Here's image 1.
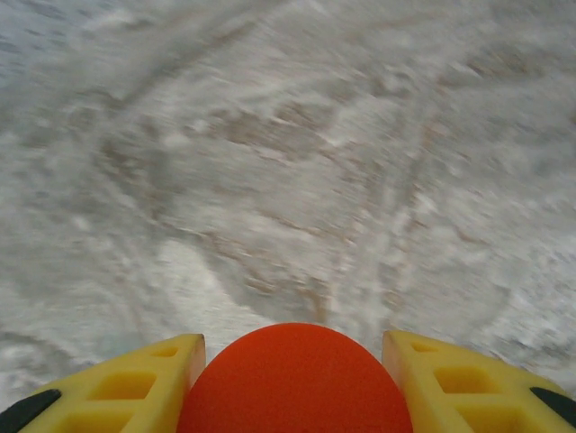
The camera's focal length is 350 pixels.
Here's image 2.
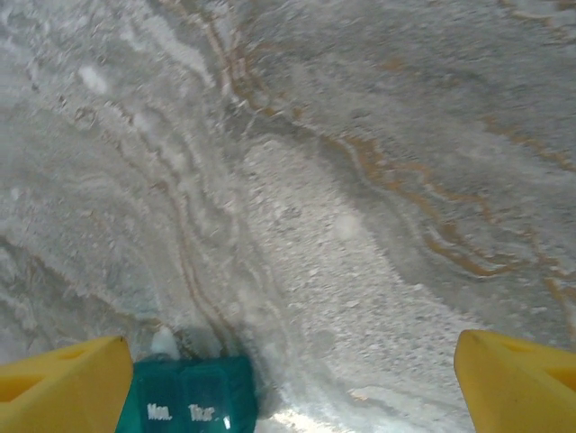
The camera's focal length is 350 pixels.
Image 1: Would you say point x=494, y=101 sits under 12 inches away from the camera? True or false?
True
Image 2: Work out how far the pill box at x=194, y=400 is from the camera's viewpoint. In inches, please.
Approximately 6.5 inches
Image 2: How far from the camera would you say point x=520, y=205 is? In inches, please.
Approximately 5.2 inches
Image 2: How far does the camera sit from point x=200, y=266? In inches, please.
Approximately 7.6 inches
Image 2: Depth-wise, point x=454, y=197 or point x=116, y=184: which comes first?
Point x=454, y=197
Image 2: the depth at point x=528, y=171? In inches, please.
Approximately 5.2 inches
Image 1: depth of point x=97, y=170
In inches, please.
Approximately 15.0 inches
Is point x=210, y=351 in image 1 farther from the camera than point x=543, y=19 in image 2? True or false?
True
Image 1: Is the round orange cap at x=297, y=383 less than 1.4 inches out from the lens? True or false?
False
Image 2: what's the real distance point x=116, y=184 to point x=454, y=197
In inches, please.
Approximately 7.7 inches
